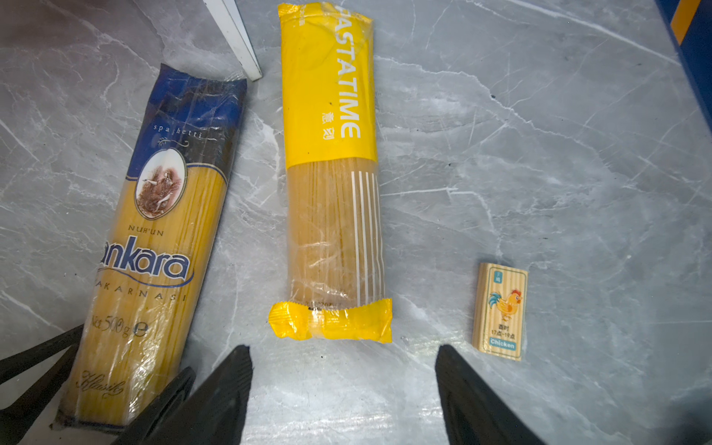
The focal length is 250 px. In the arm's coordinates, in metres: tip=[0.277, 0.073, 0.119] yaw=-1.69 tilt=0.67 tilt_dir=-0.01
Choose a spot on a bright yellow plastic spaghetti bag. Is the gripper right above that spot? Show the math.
Bright yellow plastic spaghetti bag: pixel (337, 305)
Going straight down, the gripper lands at: (354, 320)
Gap right in the image ≈ -0.010 m
Gap up in the image ≈ 0.010 m
Image right, in the arm's axes = (cos(yaw), sin(yaw)) = (cos(-1.69), sin(-1.69)) = (-0.119, -0.993)
Image up, in the arm's axes = (-sin(yaw), cos(yaw)) = (0.993, -0.119)
Move = gap right * image right + gap up * image up = -0.010 * (-0.119, -0.993) + 0.010 * (0.993, -0.119) = (0.011, 0.009) m
Goal = tip + move = (0.277, 0.073) + (0.011, 0.009) = (0.288, 0.082) m
Distance to move = sqrt(0.011^2 + 0.009^2) = 0.014 m
Lined up (within 0.02 m)? 0.014 < 0.02, so yes
